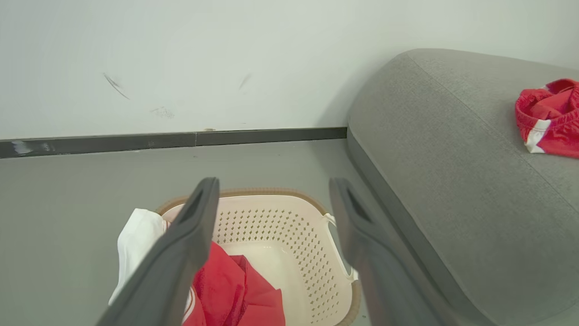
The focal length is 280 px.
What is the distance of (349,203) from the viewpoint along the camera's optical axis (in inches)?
3.75

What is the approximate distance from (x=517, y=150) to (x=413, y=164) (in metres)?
0.169

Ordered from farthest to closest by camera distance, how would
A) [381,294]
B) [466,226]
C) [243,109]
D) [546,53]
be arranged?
[546,53]
[243,109]
[466,226]
[381,294]

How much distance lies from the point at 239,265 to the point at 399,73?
1.623 feet

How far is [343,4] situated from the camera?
52.8 centimetres

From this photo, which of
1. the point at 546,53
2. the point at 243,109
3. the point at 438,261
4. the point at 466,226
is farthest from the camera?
the point at 546,53

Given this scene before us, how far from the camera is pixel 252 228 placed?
0.515m

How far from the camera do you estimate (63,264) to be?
433mm

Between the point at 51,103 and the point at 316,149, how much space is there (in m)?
0.610

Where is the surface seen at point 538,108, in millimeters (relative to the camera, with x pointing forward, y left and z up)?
(415, -375, 82)

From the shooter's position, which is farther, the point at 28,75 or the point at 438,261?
the point at 438,261

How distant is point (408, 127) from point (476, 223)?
20.5cm

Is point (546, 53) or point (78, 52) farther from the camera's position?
point (546, 53)

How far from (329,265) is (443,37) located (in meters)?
0.614

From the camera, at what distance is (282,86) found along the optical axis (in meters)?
0.641

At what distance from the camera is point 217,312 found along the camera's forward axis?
1.334 ft

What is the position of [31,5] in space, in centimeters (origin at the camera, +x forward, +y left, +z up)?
(36.1, 37.6, 22.7)

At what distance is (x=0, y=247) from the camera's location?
0.418 m

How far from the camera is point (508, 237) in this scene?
1.389 ft

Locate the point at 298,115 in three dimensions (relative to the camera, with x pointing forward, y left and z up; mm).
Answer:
(739, -24, 127)

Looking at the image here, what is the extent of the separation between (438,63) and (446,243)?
0.346 meters

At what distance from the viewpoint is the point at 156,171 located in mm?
597
